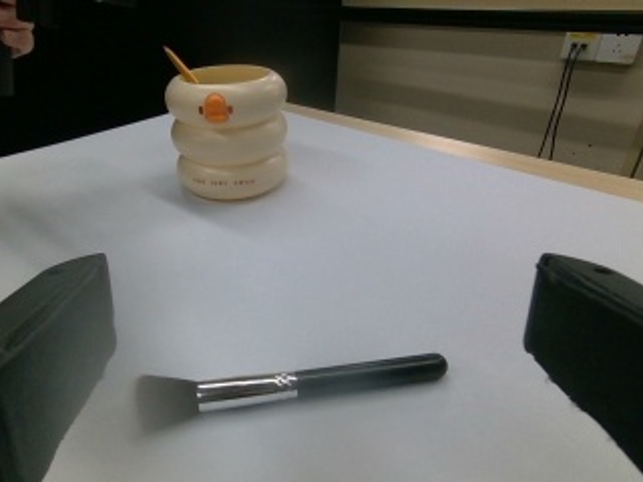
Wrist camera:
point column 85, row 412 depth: 191 millimetres
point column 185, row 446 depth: 180 millimetres
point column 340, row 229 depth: 332 millimetres
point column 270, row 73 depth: 373 millimetres
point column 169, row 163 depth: 449 millimetres
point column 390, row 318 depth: 250 millimetres
